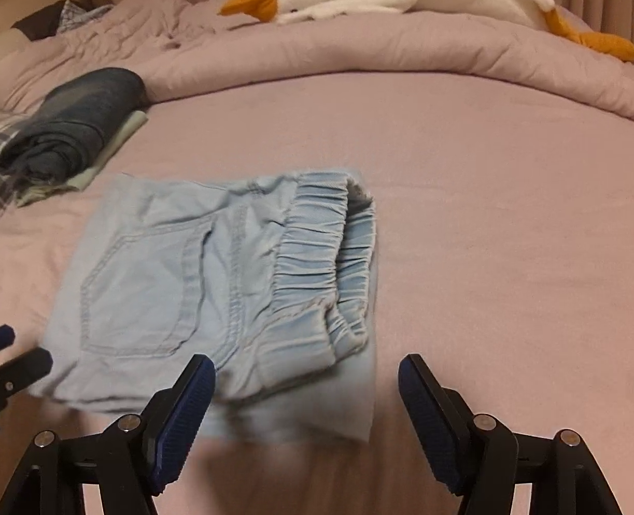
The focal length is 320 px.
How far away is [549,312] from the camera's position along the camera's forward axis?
0.15 metres

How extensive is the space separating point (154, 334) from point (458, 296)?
18.1 centimetres

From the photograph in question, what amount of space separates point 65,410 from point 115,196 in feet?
0.58

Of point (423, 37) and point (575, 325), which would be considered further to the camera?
point (423, 37)

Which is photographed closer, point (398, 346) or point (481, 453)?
point (481, 453)

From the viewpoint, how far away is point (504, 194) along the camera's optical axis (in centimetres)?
21.8

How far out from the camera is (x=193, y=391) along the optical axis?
88mm

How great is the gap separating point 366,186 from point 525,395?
184 mm

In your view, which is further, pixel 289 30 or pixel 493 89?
pixel 289 30

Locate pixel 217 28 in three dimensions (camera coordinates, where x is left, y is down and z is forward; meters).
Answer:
(0.234, -0.560, 0.599)

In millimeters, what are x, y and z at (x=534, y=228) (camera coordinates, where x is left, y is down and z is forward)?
(-158, -23, 193)

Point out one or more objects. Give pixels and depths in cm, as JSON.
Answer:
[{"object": "rolled duvet", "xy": [414, 51], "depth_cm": 35.6}]

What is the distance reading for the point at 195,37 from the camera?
0.58 m

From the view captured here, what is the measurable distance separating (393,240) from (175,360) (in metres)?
0.15

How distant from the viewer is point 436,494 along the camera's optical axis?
0.11 metres

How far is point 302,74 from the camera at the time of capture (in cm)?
41.3

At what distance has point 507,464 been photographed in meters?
0.05

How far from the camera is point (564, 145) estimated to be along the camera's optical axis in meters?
0.25
